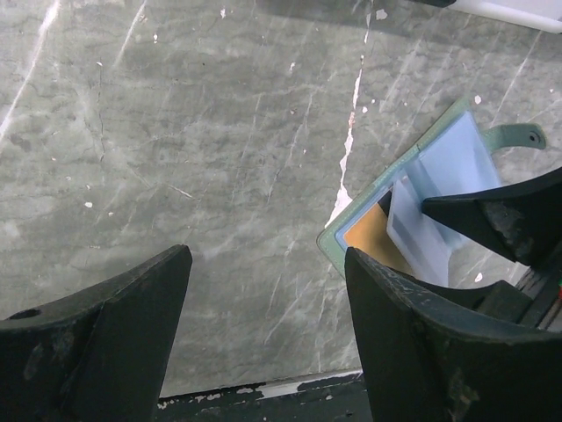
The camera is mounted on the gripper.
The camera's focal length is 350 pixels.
Depth estimate for the spot at (221, 314), please.
[A] 78 centimeters
[B] 22 centimeters
[C] 41 centimeters
[D] 149 centimeters
[B] 22 centimeters
Which one's nearer, the spot at (348, 105) or the spot at (69, 27)?
[A] the spot at (348, 105)
[B] the spot at (69, 27)
[B] the spot at (69, 27)
Compute the depth of the spot at (429, 18) in camera coordinates.
[A] 47 centimeters
[B] 24 centimeters
[B] 24 centimeters
The spot at (522, 175) and the spot at (342, 295): which of them is farther from the lens?
[A] the spot at (342, 295)
[B] the spot at (522, 175)
[B] the spot at (522, 175)
So how far away from us is the spot at (374, 212) in this picture?
[A] 52 centimeters
[B] 25 centimeters
[B] 25 centimeters
I'd like to know the distance between the spot at (522, 175) and the spot at (374, 212).
[A] 79 centimeters
[B] 48 centimeters
[C] 29 centimeters
[D] 17 centimeters
[D] 17 centimeters
